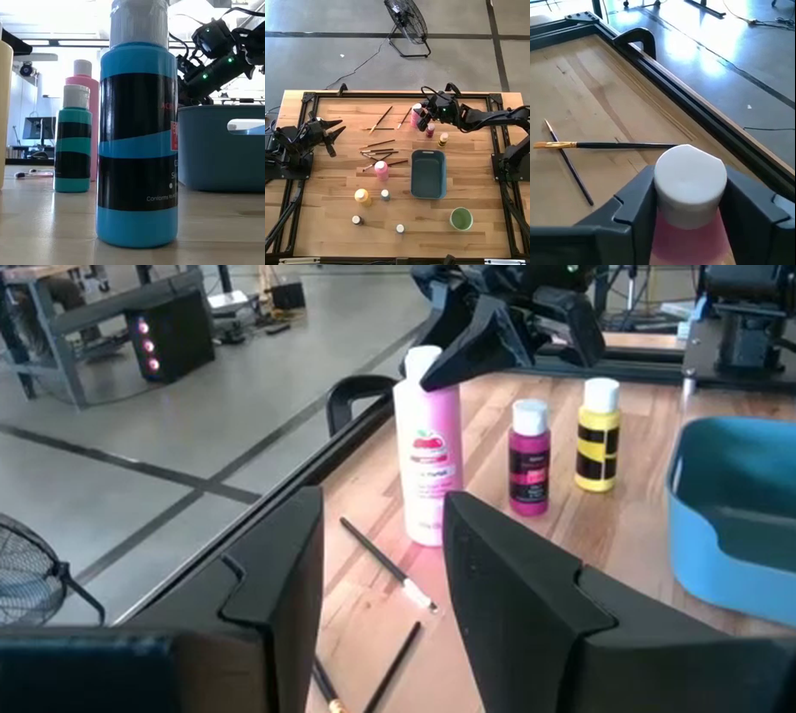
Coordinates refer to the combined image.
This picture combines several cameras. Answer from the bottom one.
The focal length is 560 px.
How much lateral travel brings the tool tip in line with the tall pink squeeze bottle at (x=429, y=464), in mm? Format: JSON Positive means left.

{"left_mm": -61}

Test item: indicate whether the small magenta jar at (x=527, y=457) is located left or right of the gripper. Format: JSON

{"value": "right"}

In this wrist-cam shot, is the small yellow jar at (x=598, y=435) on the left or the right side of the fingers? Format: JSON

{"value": "right"}

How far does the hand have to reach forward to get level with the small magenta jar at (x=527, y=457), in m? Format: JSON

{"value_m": 0.32}

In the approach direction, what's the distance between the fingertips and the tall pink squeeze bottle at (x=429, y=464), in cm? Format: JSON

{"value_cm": 29}

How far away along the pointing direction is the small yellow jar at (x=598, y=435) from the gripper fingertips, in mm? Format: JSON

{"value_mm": 345}

